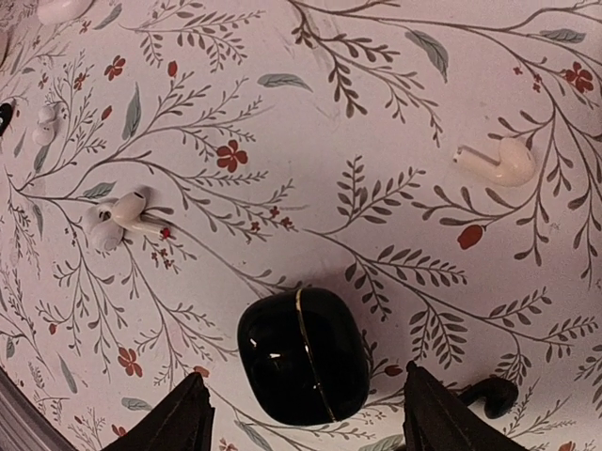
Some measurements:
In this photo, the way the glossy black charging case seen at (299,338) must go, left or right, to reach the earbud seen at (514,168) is right.
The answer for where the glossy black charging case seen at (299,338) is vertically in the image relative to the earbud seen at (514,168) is down.
